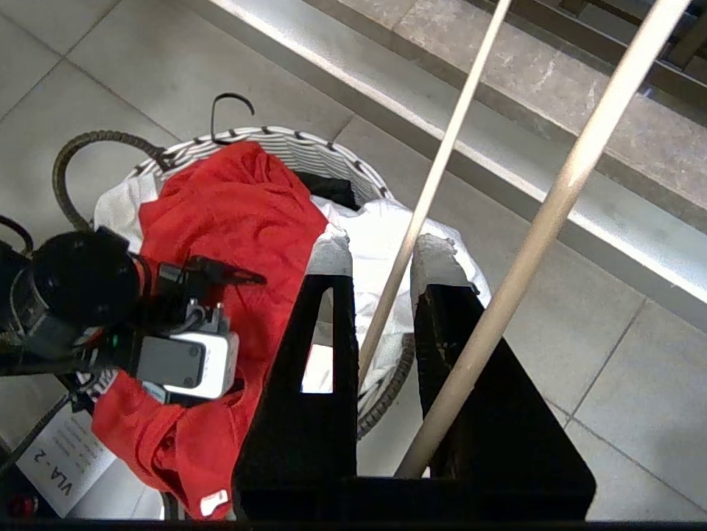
Which sits in front relative to the camera, pixel x=129, y=34 or pixel x=442, y=214? Pixel x=442, y=214
Ranking pixel x=208, y=102 and pixel x=570, y=40 by distance from the camera, which comes out farther? Pixel x=208, y=102
Pixel x=702, y=414 — depth? About 77.0 centimetres
What's the camera's distance to pixel x=206, y=43? About 101.3 centimetres
Checking: how far is pixel x=586, y=75 from my camera right now? About 62.2 centimetres
